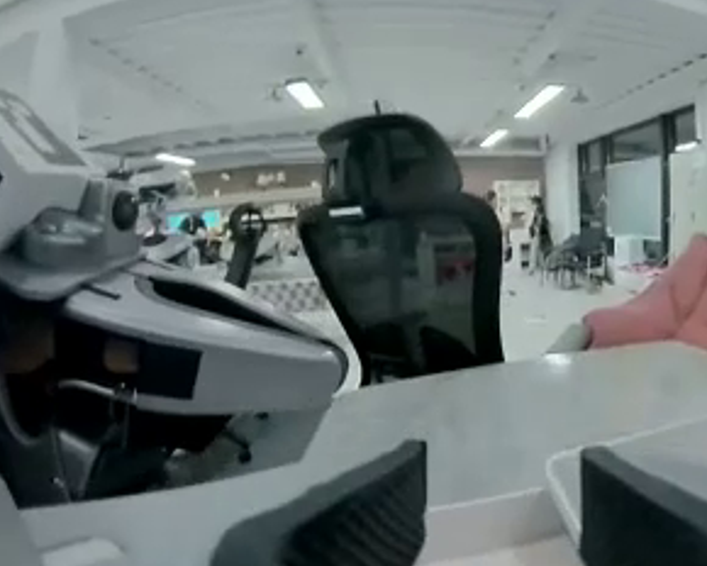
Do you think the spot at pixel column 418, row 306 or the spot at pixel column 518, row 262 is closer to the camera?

The closer one is the spot at pixel column 418, row 306.

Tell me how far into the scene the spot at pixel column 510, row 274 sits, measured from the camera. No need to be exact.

Depth: 5.1 m.

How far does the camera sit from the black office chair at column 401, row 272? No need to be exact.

Roughly 0.7 m.

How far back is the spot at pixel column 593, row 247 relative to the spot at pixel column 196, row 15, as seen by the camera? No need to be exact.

The spot at pixel column 593, row 247 is 1.9 m farther back.

